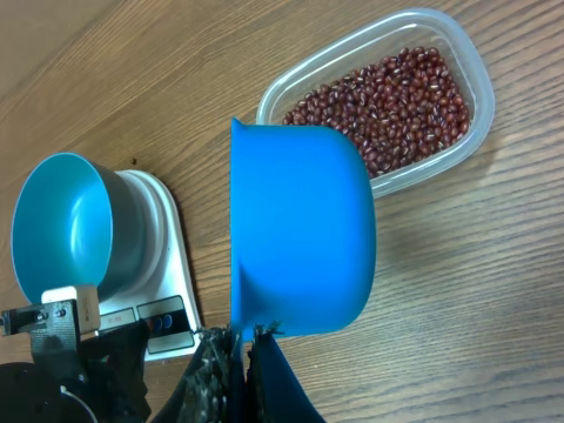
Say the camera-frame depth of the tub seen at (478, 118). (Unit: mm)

245 millimeters from the camera.

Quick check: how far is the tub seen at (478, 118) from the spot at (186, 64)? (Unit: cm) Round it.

About 33 centimeters.

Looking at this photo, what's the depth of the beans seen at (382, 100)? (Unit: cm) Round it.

Its depth is about 30 centimeters.

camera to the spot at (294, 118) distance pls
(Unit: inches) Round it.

Approximately 13 inches.

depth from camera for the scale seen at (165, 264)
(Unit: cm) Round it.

40 centimeters from the camera.

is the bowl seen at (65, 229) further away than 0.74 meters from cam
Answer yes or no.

No

